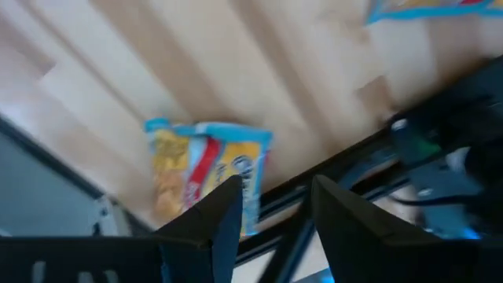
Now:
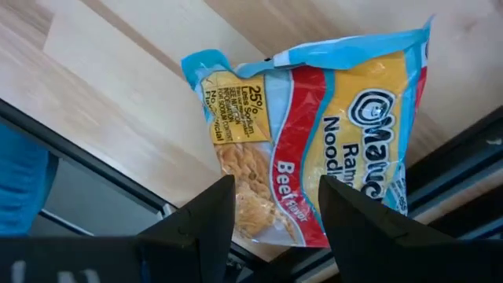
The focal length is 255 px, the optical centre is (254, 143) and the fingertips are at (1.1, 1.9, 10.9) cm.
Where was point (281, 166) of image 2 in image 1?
[191, 184]
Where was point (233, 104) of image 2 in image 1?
[170, 149]
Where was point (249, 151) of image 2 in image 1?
[174, 174]
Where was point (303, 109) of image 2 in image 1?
[208, 157]
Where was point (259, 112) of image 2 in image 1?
[184, 155]
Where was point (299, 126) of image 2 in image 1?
[204, 166]
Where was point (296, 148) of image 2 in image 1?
[201, 176]
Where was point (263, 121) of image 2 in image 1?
[185, 160]
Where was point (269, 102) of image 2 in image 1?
[190, 151]
